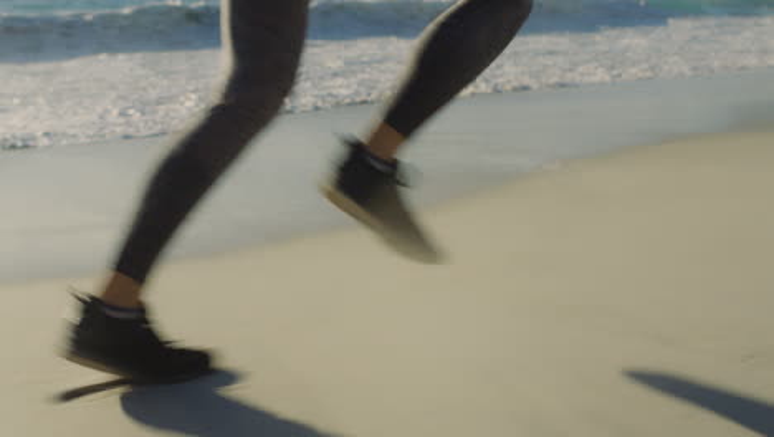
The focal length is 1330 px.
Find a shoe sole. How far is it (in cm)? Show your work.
Location: (381, 227)
Opposite edges: (320, 187), (439, 262)
Size in pixels = √((439 - 320)² + (262 - 187)²) = 141 px
True size ≈ 27.1 cm
Distance = focal length · true size / size in pixels = 1330 · 27.1 / 141 = 255.6 cm
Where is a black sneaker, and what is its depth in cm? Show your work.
Location: (129, 348)
Opposite edges: (73, 328), (210, 371)
Size in pixels = √((210 - 73)² + (371 - 328)²) = 144 px
True size ≈ 24.9 cm
Distance = focal length · true size / size in pixels = 1330 · 24.9 / 144 = 230.0 cm
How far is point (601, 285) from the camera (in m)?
2.856
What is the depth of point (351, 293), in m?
2.889
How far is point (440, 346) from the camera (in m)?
2.556
